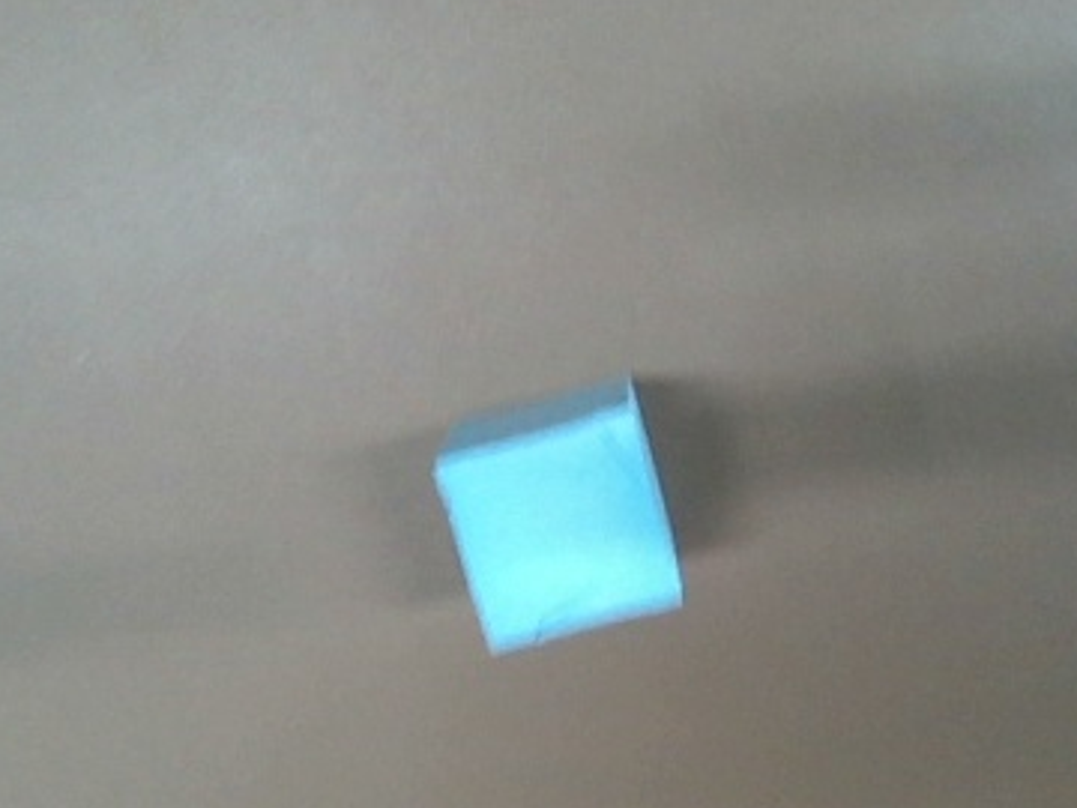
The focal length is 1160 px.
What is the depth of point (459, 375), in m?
0.382
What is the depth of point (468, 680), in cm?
40.7
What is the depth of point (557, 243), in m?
0.371
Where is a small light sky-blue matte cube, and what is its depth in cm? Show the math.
Pixel: (548, 486)
Edge pixels: (459, 544), (658, 491)
Apparent span = √((658 − 459)² + (544 − 491)²) = 206 px
Real span ≈ 5.9 cm
Distance from the camera = focal length × real span / apparent span = 1160 × 5.9 / 206 = 33.2 cm
